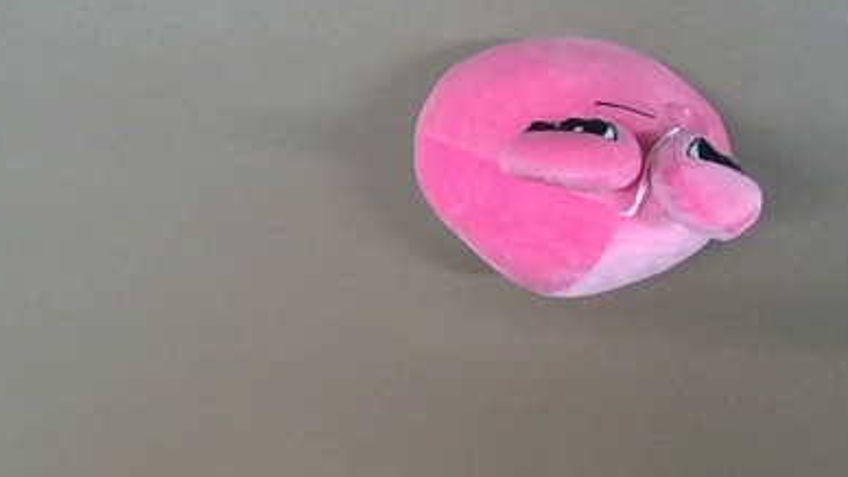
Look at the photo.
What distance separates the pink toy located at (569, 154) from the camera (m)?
It's 0.377 m away.
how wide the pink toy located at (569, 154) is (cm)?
Just about 15.7 cm.
